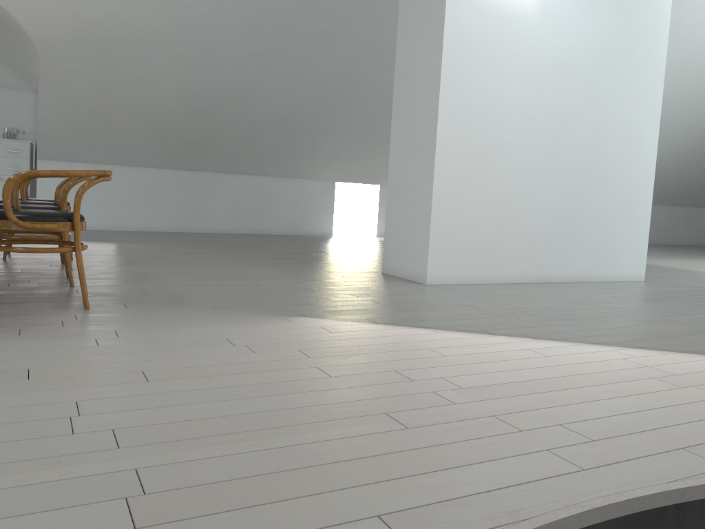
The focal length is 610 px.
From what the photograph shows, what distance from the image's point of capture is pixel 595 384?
7.74 feet

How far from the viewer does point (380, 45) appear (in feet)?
25.1

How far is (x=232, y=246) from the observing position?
724 centimetres

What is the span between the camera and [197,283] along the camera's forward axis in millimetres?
4260

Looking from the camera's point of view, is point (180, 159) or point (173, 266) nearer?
point (173, 266)

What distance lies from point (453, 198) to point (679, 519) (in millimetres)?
3594

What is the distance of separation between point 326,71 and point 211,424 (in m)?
6.72

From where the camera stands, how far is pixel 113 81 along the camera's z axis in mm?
7189

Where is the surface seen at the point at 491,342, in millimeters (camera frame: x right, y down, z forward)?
(677, 468, 2964)

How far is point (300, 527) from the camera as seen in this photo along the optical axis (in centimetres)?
122

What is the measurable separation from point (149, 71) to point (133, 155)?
1570mm

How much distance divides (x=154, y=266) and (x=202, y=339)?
2499 millimetres

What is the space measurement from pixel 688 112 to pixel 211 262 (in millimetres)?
9254

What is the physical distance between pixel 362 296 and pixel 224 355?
1.77 metres

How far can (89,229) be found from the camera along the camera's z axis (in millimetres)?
8408

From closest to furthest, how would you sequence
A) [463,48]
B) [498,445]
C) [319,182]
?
[498,445] < [463,48] < [319,182]

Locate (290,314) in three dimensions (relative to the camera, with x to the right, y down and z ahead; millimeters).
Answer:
(-339, 376, 3362)

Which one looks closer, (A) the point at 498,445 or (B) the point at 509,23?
(A) the point at 498,445

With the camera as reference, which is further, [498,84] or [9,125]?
[9,125]

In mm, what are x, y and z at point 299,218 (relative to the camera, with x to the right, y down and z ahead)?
(-850, -444, 9851)

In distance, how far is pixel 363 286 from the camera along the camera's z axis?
4.57m

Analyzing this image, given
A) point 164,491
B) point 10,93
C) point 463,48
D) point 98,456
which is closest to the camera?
point 164,491

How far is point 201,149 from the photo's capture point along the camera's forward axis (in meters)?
8.61
